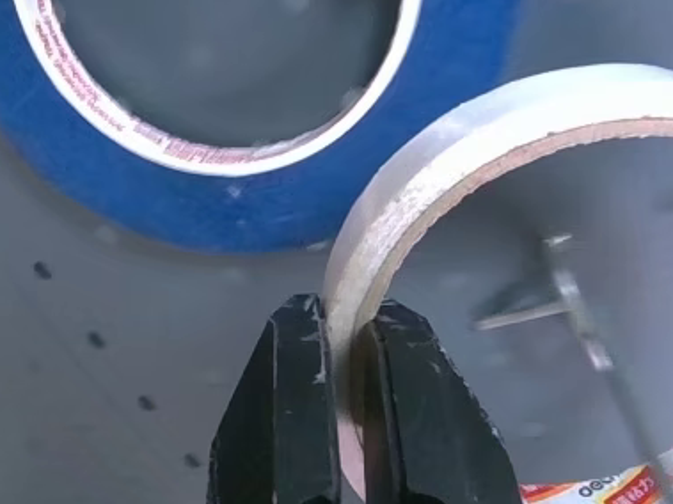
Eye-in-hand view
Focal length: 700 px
range delta point [0, 458] minus point [244, 258]:
5.1 centimeters
point [196, 476]–point [180, 265] distance:
7.6 centimeters
depth margin point [196, 476] over point [180, 265]:
3.5 centimeters
